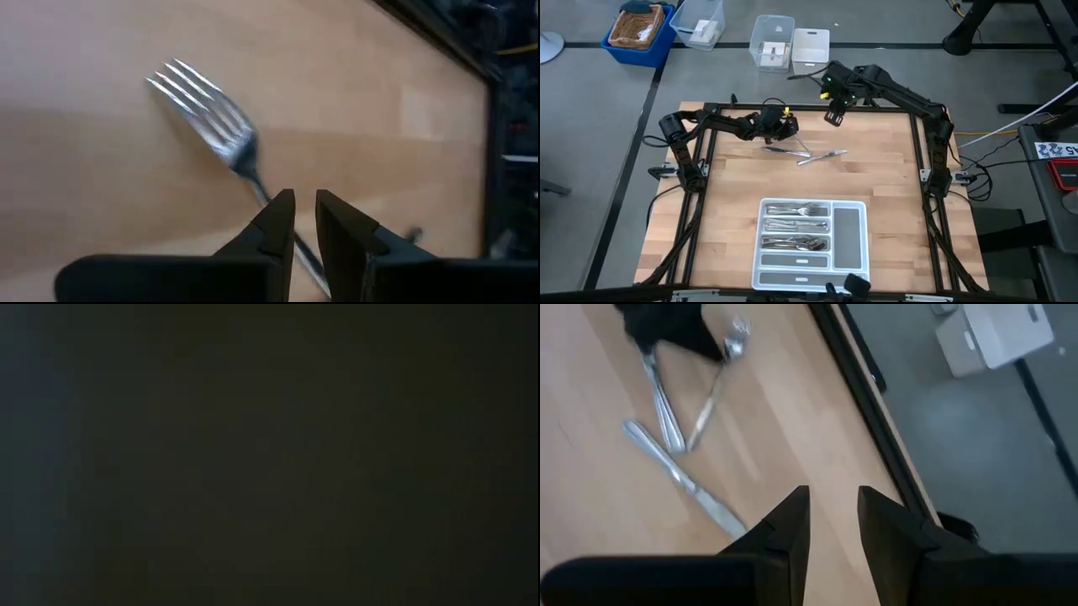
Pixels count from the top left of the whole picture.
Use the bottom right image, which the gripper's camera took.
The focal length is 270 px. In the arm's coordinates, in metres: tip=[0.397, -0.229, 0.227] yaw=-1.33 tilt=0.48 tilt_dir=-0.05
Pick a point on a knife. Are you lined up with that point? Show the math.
Knife: pixel (684, 485)
Going straight down, the gripper lands at: (786, 487)
Offset right in the picture ~ -0.120 m
Offset up in the picture ~ 0.003 m
Picture right, in the arm's axes = (cos(yaw), sin(yaw)) = (cos(-1.33), sin(-1.33)) = (0.238, -0.971)
Picture up, in the arm's axes = (-sin(yaw), cos(yaw)) = (0.971, 0.238)
Move = offset right * picture right + offset up * picture up = -0.120 * (0.238, -0.971) + 0.003 * (0.971, 0.238) = (-0.026, 0.117) m
Target = tip + move = (0.397, -0.229) + (-0.026, 0.117) = (0.371, -0.112) m
Distance to move = sqrt((-0.026)**2 + 0.117**2) = 0.120 m
Lined up (within 0.02 m)? 0.120 >= 0.02, so no
